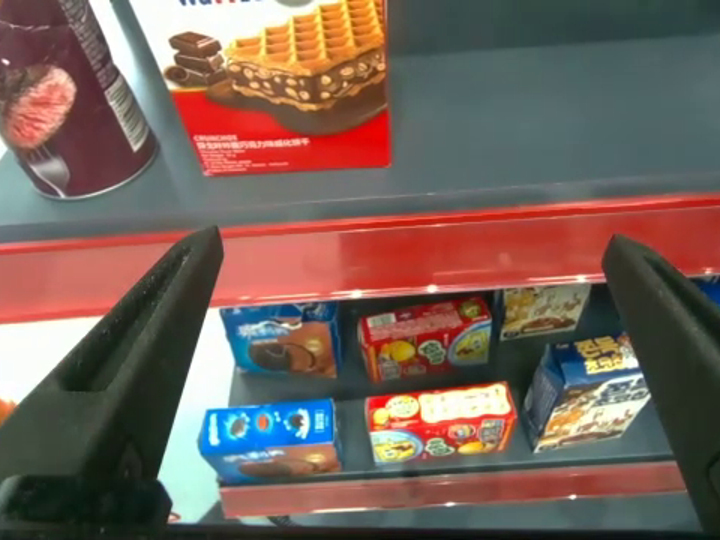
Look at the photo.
What distance is the spot at pixel (707, 212) from the camera at? -> Approx. 219 millimeters
Of the two, the spot at pixel (23, 434) and the spot at pixel (483, 126), which one is farther back? -> The spot at pixel (483, 126)
From this vantage point, how far off is the spot at pixel (473, 491)? -> Approx. 531 millimeters
camera to the spot at pixel (66, 186) distance pls -> Approx. 239 millimeters
closer to camera: the spot at pixel (716, 399) or the spot at pixel (183, 140)? -> The spot at pixel (716, 399)
Calculate the distance from the spot at pixel (473, 491) to the spot at pixel (23, 434). -> Approx. 537 millimeters
So how far is the spot at pixel (483, 126) from the spot at pixel (716, 399)? -> Approx. 202 millimeters
